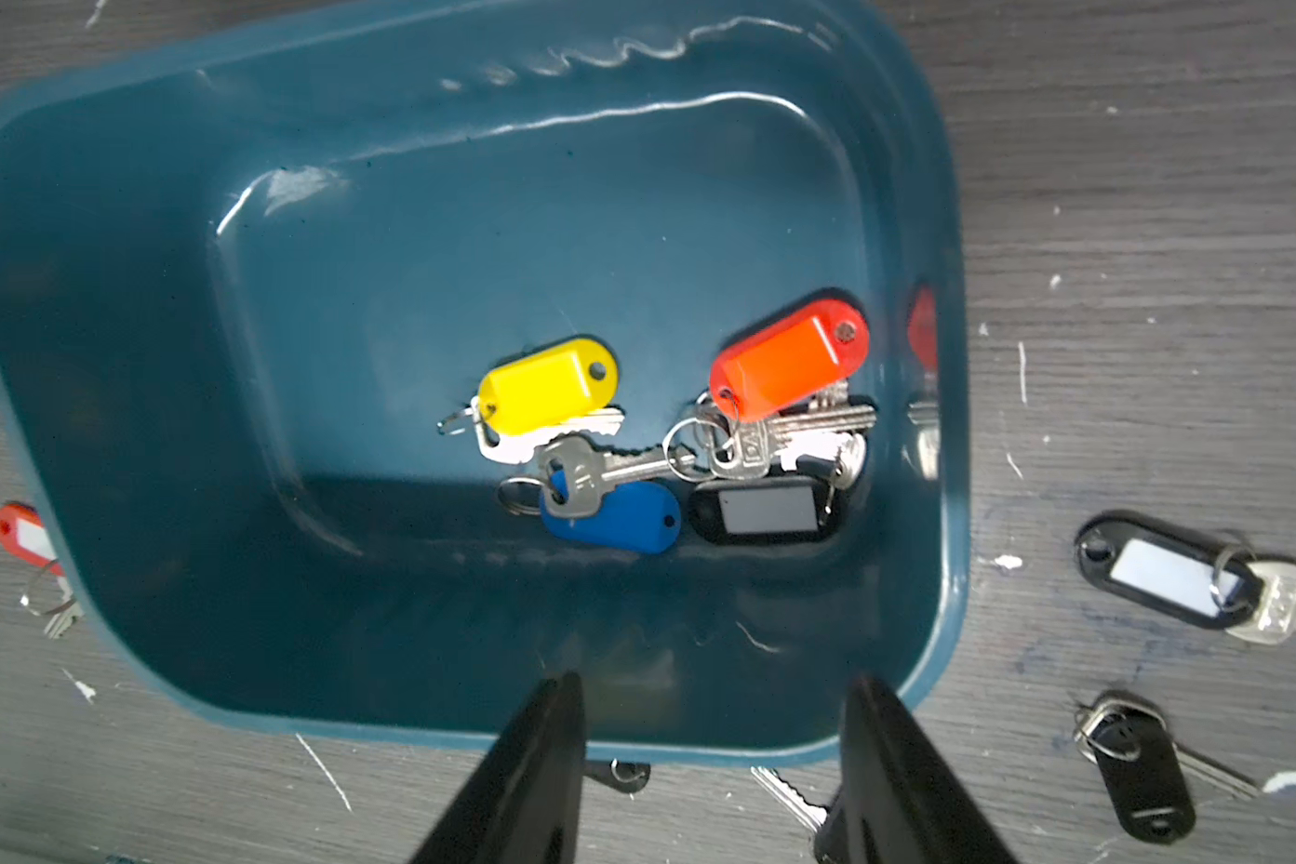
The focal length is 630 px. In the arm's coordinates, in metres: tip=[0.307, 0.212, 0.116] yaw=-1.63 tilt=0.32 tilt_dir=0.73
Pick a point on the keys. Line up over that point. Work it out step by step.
Keys: pixel (741, 447)
Spot straight below the gripper: (808, 449)
Error right in the image: about -0.020 m
Error up in the image: about -0.001 m
Image right, in the arm's axes = (cos(yaw), sin(yaw)) = (cos(-1.63), sin(-1.63)) = (-0.059, -0.998)
Image up, in the arm's axes = (-sin(yaw), cos(yaw)) = (0.998, -0.059)
Move = error right * image right + error up * image up = -0.020 * (-0.059, -0.998) + (-0.001) * (0.998, -0.059) = (0.000, 0.020) m
Target = tip + move = (0.307, 0.212) + (0.000, 0.020) = (0.307, 0.232) m
Distance to move = sqrt(0.000^2 + 0.020^2) = 0.02000 m
Lined up already (within 0.02 m)? 0.02000 >= 0.02, so no
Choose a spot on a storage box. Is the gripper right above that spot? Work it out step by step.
Storage box: pixel (103, 367)
Spot straight below the gripper: (808, 449)
Error right in the image: about -0.190 m
Error up in the image: about 0.024 m
Image right, in the arm's axes = (cos(yaw), sin(yaw)) = (cos(-1.63), sin(-1.63)) = (-0.059, -0.998)
Image up, in the arm's axes = (-sin(yaw), cos(yaw)) = (0.998, -0.059)
Move = error right * image right + error up * image up = -0.190 * (-0.059, -0.998) + 0.024 * (0.998, -0.059) = (0.035, 0.188) m
Target = tip + move = (0.307, 0.212) + (0.035, 0.188) = (0.342, 0.400) m
Distance to move = sqrt(0.035^2 + 0.188^2) = 0.191 m
Lined up (within 0.02 m)? 0.191 >= 0.02, so no
